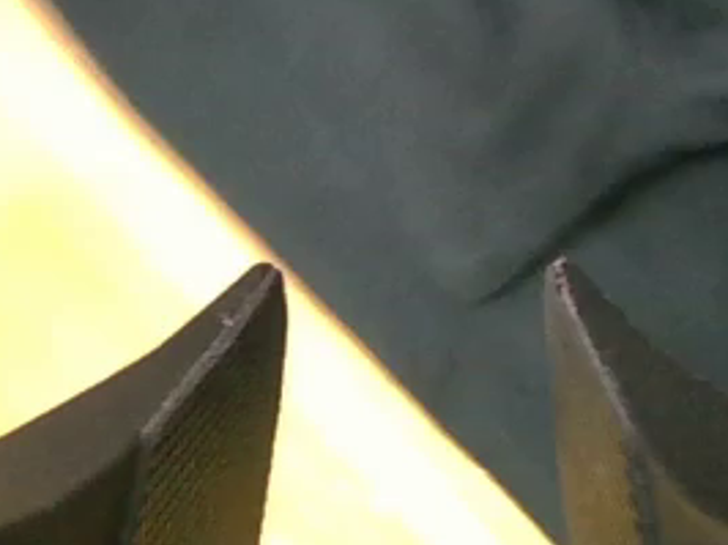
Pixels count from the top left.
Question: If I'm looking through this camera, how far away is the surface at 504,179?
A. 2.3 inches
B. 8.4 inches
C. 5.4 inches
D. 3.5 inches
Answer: B

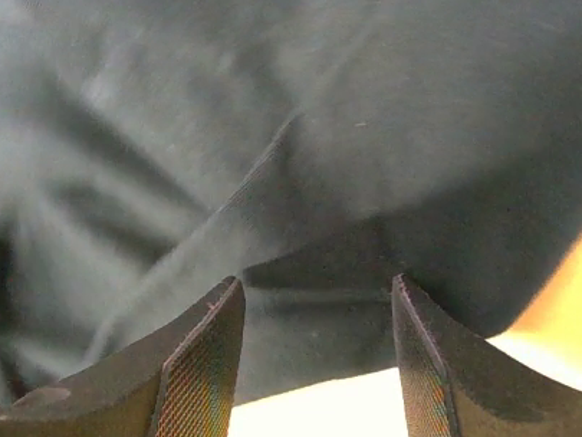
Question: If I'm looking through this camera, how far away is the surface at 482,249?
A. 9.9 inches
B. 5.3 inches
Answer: B

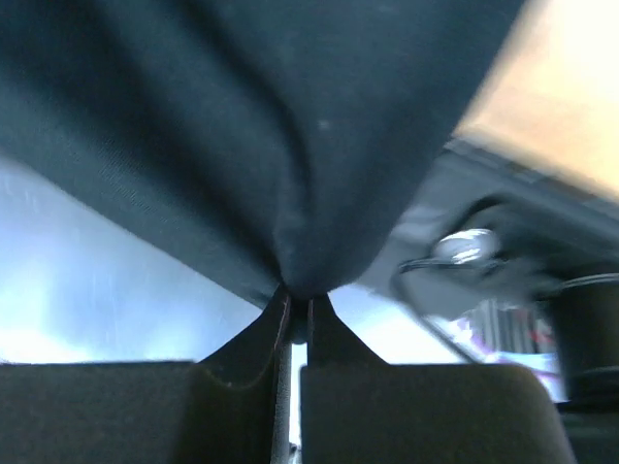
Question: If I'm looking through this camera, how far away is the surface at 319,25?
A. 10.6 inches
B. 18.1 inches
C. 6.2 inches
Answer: C

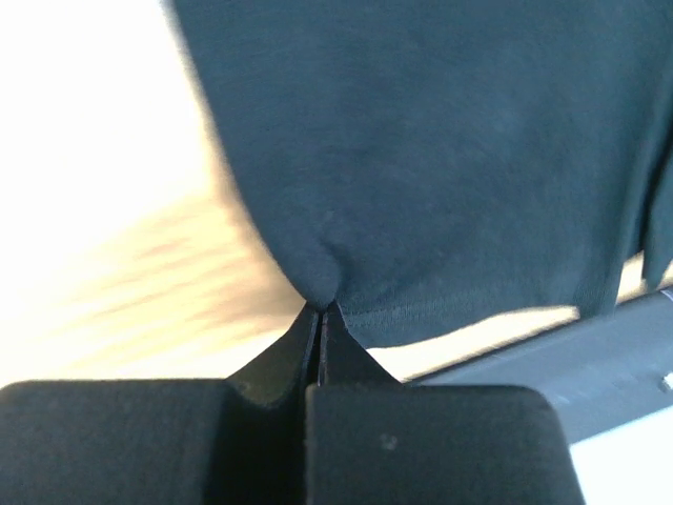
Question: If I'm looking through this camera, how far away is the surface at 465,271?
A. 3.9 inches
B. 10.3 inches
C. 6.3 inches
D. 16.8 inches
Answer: C

